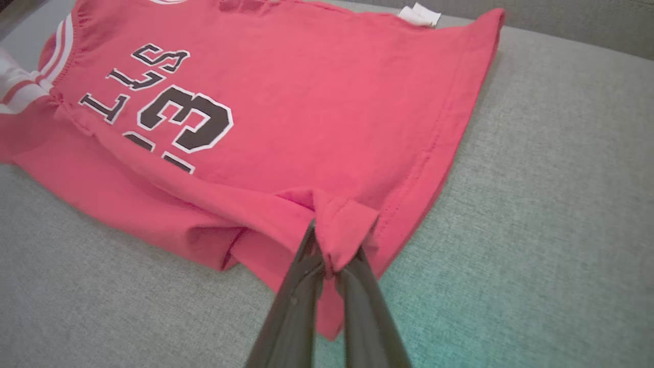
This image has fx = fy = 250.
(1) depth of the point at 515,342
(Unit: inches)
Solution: 4.3 inches
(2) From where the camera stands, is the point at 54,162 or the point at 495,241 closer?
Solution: The point at 495,241
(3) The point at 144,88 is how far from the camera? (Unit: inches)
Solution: 7.9 inches
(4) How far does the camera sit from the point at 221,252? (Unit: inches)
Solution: 5.4 inches
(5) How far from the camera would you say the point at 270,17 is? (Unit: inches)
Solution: 8.9 inches
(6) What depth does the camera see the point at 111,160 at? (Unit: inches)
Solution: 6.7 inches
